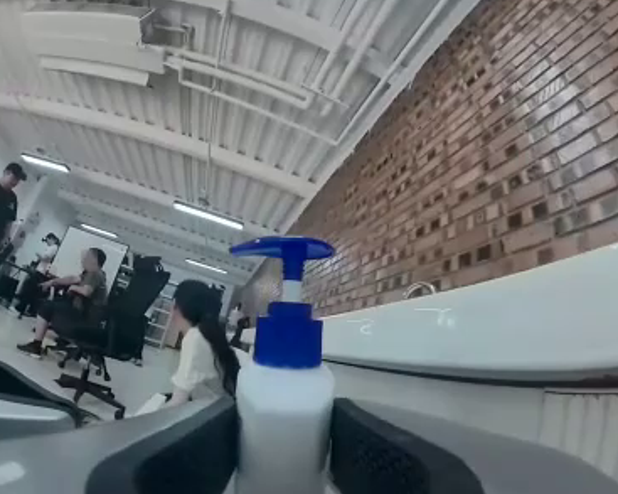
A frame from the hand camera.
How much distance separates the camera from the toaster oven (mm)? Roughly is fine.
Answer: I can't answer that: there isn't a toaster oven in the photo.
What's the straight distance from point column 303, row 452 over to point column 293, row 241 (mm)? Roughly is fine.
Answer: Approximately 87 mm
